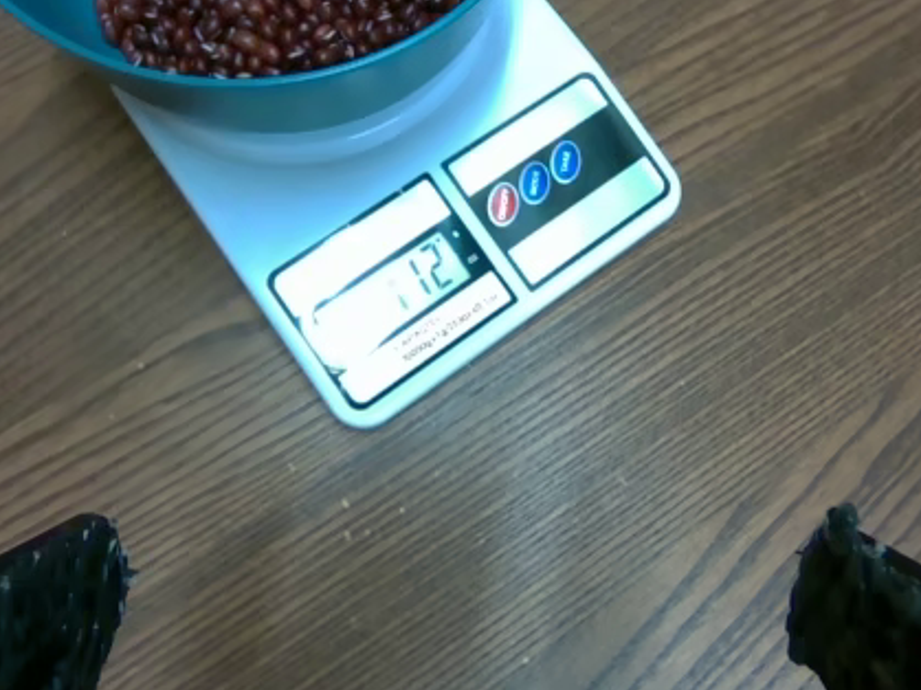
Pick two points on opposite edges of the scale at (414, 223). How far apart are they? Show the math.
Real size ≈ 15.0 cm
Opposite edges: (235, 268), (572, 36)
Size in pixels = sqrt((572 - 235)^2 + (268 - 36)^2) = 409 px
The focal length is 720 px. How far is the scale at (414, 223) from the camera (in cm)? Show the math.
Depth = focal length * real size / size in pixels = 720 * 15.0 / 409 = 26.4 cm
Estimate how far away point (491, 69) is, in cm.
26.2
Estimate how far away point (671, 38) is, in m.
0.297
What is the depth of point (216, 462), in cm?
24.6
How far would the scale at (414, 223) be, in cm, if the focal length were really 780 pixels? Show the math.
Depth = focal length * real size / size in pixels = 780 * 15.0 / 409 = 28.6 cm
